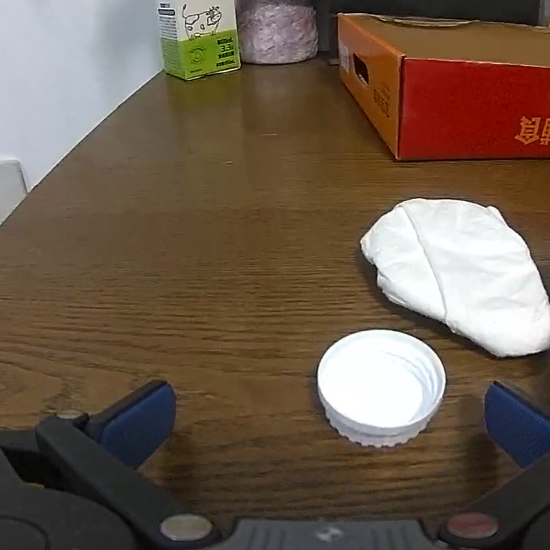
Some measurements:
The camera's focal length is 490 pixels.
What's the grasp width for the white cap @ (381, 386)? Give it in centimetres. 4.1 centimetres.
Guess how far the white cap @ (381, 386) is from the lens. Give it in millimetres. 151 millimetres.
